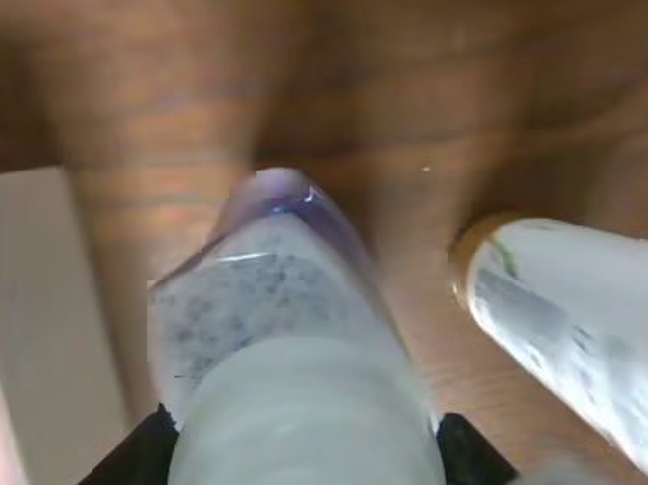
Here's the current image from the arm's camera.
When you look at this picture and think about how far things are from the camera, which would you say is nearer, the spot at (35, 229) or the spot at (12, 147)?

The spot at (35, 229).

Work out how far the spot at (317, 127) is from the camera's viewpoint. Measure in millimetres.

I'd estimate 225 millimeters.

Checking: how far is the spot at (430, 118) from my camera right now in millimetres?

Maybe 226 millimeters.

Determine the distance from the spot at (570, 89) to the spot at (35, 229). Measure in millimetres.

~210 millimeters

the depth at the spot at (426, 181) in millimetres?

Close to 231 millimeters.

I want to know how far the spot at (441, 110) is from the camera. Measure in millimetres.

226 millimeters, roughly.

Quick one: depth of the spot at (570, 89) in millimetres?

Its depth is about 227 millimeters.

